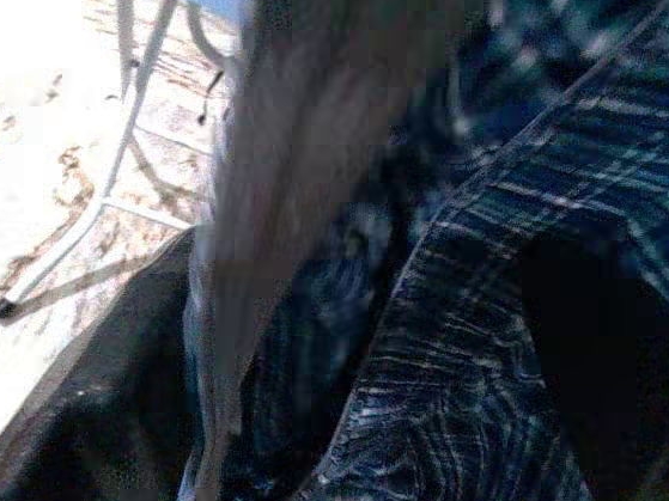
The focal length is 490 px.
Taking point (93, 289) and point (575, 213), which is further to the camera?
point (93, 289)

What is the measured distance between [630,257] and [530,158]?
1.15 inches

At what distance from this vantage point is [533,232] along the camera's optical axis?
0.313 ft

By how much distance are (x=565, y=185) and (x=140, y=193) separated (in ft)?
3.333

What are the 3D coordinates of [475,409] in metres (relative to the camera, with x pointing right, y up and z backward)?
(0.033, -0.038, -0.117)

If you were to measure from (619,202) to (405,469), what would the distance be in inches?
3.16

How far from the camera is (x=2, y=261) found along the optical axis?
0.806m

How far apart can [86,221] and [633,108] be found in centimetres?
96.0

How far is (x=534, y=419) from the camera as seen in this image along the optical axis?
4.32 inches

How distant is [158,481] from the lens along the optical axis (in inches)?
2.42

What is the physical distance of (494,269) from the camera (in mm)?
101

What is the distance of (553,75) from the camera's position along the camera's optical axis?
79 mm

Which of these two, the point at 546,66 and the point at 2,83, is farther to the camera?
the point at 2,83

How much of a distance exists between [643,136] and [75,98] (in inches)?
47.52

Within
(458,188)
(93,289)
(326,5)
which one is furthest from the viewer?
(93,289)

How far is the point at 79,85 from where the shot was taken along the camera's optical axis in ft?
3.578

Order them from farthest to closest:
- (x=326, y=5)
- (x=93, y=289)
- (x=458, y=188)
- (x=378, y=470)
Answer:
(x=93, y=289) → (x=378, y=470) → (x=458, y=188) → (x=326, y=5)

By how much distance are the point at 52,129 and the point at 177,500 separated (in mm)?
1117

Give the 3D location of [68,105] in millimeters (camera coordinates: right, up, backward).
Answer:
(-580, 316, -1043)

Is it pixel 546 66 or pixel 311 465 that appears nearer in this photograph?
pixel 546 66

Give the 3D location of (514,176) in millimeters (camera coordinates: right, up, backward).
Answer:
(33, 14, -90)

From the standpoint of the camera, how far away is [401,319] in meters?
0.105

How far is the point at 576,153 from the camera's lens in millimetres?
88
